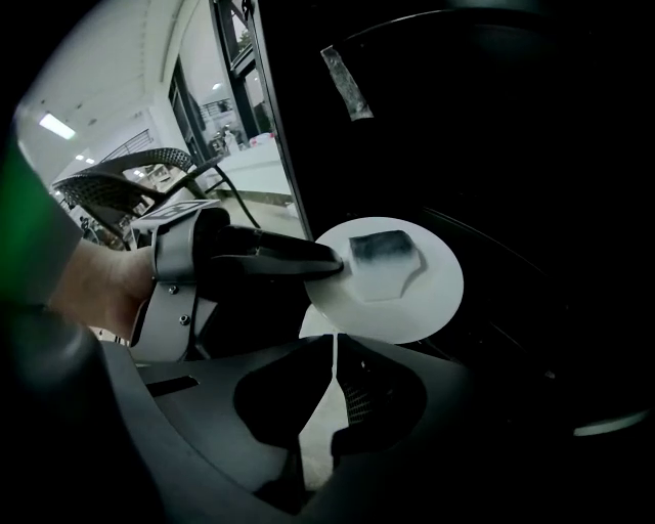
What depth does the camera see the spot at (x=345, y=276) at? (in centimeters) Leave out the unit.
13.5
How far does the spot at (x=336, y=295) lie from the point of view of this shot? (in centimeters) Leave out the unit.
12.4
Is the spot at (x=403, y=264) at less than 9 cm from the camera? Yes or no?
No
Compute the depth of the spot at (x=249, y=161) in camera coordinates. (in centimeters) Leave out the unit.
78.2
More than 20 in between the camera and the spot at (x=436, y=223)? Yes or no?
No
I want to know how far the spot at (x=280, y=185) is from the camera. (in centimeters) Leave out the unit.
75.2
